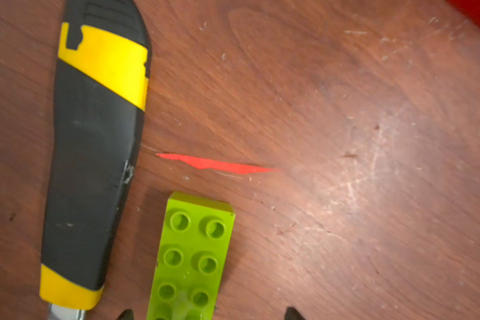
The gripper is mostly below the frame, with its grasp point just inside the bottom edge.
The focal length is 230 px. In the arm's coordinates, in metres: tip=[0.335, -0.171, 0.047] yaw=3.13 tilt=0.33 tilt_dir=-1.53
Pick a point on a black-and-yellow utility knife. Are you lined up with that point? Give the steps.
Black-and-yellow utility knife: at (96, 152)
Where the gripper would land: (212, 294)
Gap right in the picture ~ -0.054 m
Gap up in the picture ~ 0.062 m
Picture right, in the arm's axes = (cos(yaw), sin(yaw)) = (cos(3.13), sin(3.13)) = (-1.000, 0.012)
Picture up, in the arm's axes = (-sin(yaw), cos(yaw)) = (-0.012, -1.000)
Move = gap right * picture right + gap up * picture up = -0.054 * (-1.000, 0.012) + 0.062 * (-0.012, -1.000) = (0.053, -0.063) m
New position = tip + move = (0.335, -0.171) + (0.053, -0.063) = (0.388, -0.234) m
Length of the move = sqrt(0.053**2 + (-0.063)**2) = 0.082 m
Lined up (within 0.02 m)? 0.082 >= 0.02, so no
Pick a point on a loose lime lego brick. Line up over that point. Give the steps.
Loose lime lego brick: at (190, 265)
Where the gripper would land: (212, 294)
Gap right in the picture ~ -0.010 m
Gap up in the picture ~ 0.013 m
Picture right, in the arm's axes = (cos(yaw), sin(yaw)) = (cos(3.13), sin(3.13)) = (-1.000, 0.012)
Picture up, in the arm's axes = (-sin(yaw), cos(yaw)) = (-0.012, -1.000)
Move = gap right * picture right + gap up * picture up = -0.010 * (-1.000, 0.012) + 0.013 * (-0.012, -1.000) = (0.010, -0.013) m
New position = tip + move = (0.335, -0.171) + (0.010, -0.013) = (0.345, -0.184) m
Length of the move = sqrt(0.010**2 + (-0.013)**2) = 0.016 m
Lined up already (within 0.02 m)? 0.016 < 0.02, so yes
